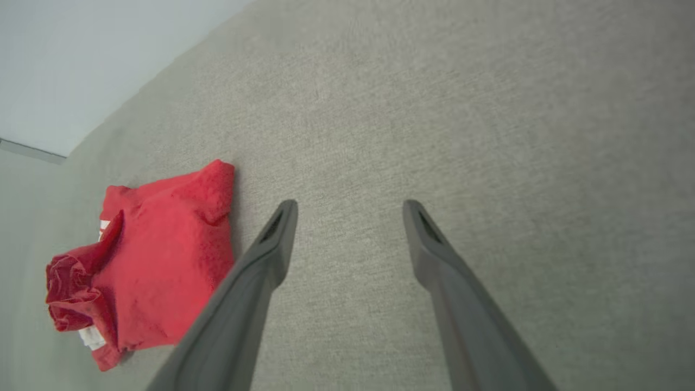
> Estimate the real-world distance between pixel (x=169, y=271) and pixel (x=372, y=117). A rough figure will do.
about 8 inches
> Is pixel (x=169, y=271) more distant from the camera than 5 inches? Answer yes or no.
yes
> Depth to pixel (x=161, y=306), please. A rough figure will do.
about 8 inches
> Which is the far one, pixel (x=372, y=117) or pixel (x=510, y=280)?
pixel (x=372, y=117)
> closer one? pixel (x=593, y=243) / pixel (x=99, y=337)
pixel (x=593, y=243)
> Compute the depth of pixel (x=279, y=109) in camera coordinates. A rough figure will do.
about 9 inches
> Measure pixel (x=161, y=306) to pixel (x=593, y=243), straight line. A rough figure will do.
about 12 inches
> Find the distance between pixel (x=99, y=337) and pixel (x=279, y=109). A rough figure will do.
about 11 inches
